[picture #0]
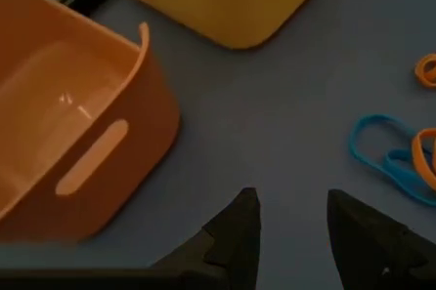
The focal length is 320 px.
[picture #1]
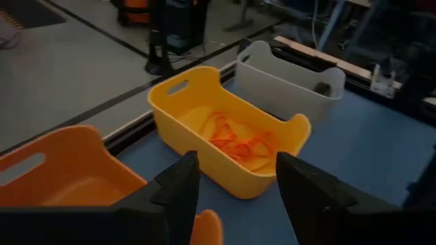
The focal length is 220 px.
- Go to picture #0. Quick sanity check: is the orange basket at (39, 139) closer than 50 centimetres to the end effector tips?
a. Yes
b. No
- a
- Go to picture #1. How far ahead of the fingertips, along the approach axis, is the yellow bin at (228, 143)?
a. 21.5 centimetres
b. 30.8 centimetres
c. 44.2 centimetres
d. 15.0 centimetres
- a
